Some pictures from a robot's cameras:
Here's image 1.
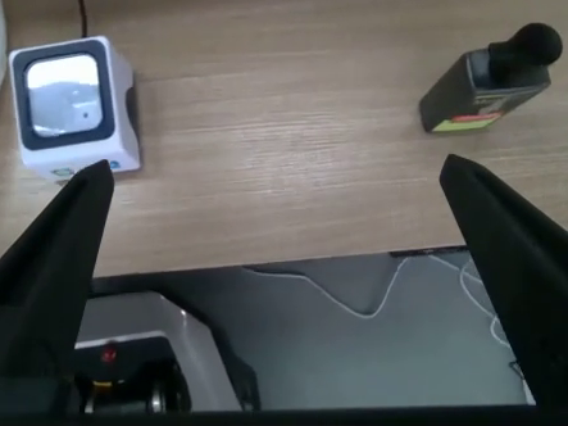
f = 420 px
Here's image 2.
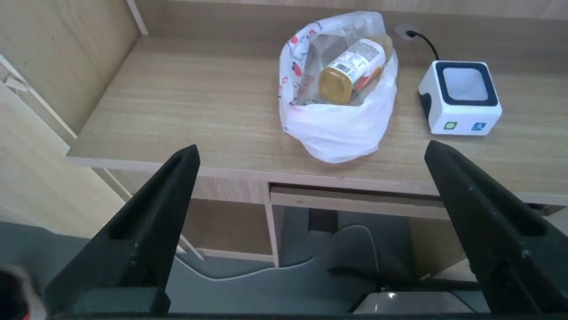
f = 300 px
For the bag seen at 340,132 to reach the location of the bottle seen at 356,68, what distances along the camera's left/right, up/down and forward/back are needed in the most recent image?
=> Right by 43 mm, up by 119 mm and forward by 84 mm
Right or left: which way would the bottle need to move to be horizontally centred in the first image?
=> Left
